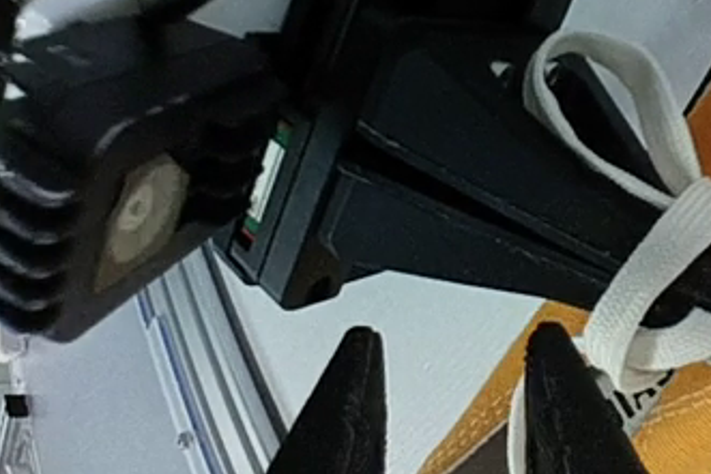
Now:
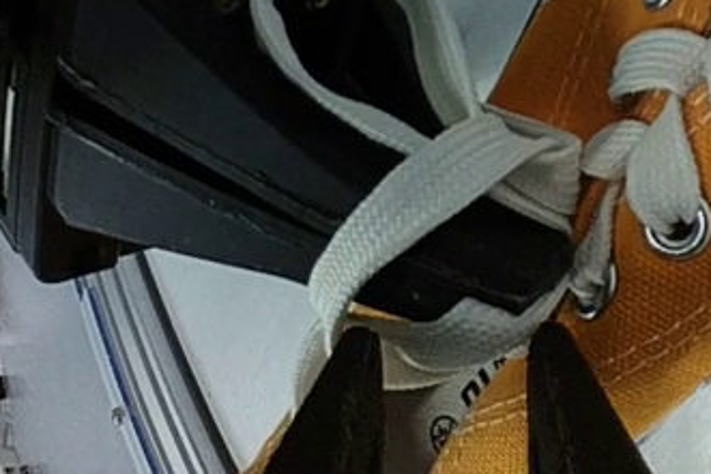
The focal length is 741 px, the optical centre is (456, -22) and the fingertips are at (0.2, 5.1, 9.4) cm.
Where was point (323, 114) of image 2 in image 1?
[596, 174]
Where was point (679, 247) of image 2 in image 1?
out of view
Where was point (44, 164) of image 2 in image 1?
[320, 207]
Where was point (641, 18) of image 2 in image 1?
out of view
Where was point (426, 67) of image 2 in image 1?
[650, 137]
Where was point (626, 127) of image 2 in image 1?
out of view
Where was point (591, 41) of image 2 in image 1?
out of view
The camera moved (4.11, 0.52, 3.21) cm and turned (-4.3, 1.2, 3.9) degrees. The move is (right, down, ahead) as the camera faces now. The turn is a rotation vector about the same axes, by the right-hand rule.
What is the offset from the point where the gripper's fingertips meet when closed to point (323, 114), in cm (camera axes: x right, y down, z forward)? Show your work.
Same point in image 1: (596, 174)
Lens distortion: small
Without the rotation = (596, 174) rotated by (4.3, -1.2, -3.9) degrees = (589, 106)
Disparity in x = 589 - 323 = 266 px
Pixels from centre = 589 - 456 = 133 px
Depth = (focal length * move right - pixels from centre * move ahead) / disparity = (741 * 4.11 - 133 * 3.21) / 266 = (3045.51 - 426.93) / 266 = 2618.58 / 266 = 9.8 cm
Right of the camera = (x - centre x) * depth / focal length = (323 - 456) * 9.8 / 741 = -1.8 cm
Down from the camera = (y - centre y) * depth / focal length = (114 - (-22)) * 9.8 / 741 = 1.8 cm
Offset = (right, down, depth) - fingertips = (-1.8, 1.8, 9.8) - (0.2, 5.1, 9.4) = (-2.0, -3.3, 0.4) cm
Between the fingers? no
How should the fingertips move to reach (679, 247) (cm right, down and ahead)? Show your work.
Same point in image 1: out of view, so can't triangulate
Depth by eye ≈ 8.9 cm
Right of the camera ≈ 2.9 cm
Down from the camera ≈ 3.5 cm
Offset = (right, down, depth) - fingertips = (2.9, 3.5, 8.9) - (0.2, 5.1, 9.4) = (2.7, -1.6, -0.5) cm
Between the fingers? maybe
